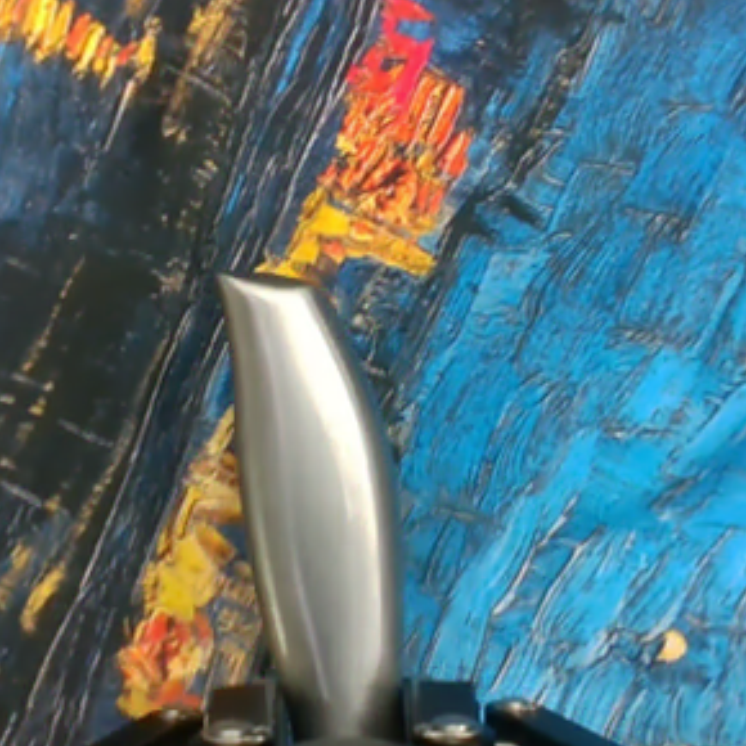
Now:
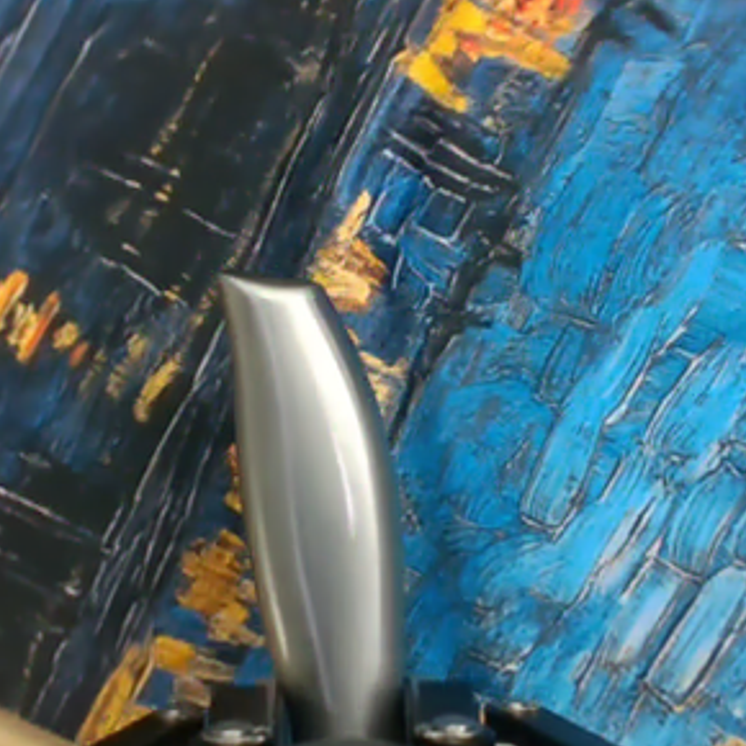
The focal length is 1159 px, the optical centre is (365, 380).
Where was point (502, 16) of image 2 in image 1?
[364, 217]
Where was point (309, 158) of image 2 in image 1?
[179, 368]
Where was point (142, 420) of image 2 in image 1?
[29, 630]
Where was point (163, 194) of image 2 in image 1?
[37, 407]
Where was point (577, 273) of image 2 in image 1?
[455, 467]
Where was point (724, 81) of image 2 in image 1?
[591, 269]
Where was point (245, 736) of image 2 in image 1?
on the gripper
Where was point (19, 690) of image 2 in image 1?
out of view
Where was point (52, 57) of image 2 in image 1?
out of view
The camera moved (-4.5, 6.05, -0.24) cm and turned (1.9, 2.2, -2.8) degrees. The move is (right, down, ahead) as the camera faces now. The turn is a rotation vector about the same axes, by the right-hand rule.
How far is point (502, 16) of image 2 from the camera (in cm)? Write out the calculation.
In image 1: (364, 217)
Lens distortion: small
With the camera's turn undone = (364, 217) rotated by (-1.9, -2.2, 2.8) degrees = (327, 255)
Shift in y = 255 - 16 = 239 px
Pixels from centre = 255 - 380 = -125 px
Depth = (focal length * move down - pixels from centre * move ahead) / shift = (1159 * 6.05 - (-125) * (-0.24)) / 239 = (7011.95 - 30) / 239 = 6981.95 / 239 = 29.2 cm
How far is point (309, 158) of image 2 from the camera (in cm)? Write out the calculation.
In image 1: (179, 368)
Lens distortion: small
With the camera's turn undone = (179, 368) rotated by (-1.9, -2.2, 2.8) degrees = (133, 396)
Shift in y = 396 - 158 = 238 px
Pixels from centre = 396 - 380 = 16 px
Depth = (focal length * move down - pixels from centre * move ahead) / shift = (1159 * 6.05 - 16 * (-0.24)) / 238 = (7011.95 - (-3.84)) / 238 = 7015.79 / 238 = 29.5 cm
